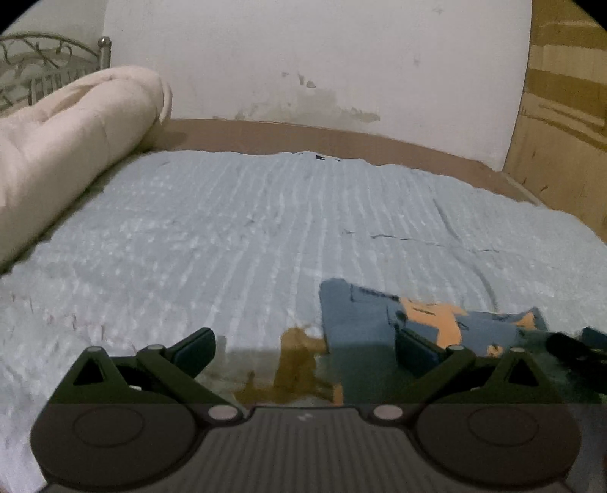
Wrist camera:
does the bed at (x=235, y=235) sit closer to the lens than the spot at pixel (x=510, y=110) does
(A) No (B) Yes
(B)
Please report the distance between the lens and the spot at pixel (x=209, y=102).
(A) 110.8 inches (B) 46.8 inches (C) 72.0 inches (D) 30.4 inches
(B)
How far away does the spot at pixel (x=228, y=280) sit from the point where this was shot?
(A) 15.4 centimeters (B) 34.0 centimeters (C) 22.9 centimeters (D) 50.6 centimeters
(C)
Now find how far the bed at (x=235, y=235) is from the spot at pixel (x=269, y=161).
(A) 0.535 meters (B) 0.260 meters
(B)
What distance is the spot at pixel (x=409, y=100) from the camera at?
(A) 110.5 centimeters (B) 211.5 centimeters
(A)
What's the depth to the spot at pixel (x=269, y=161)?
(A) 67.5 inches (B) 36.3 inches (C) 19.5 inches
(C)
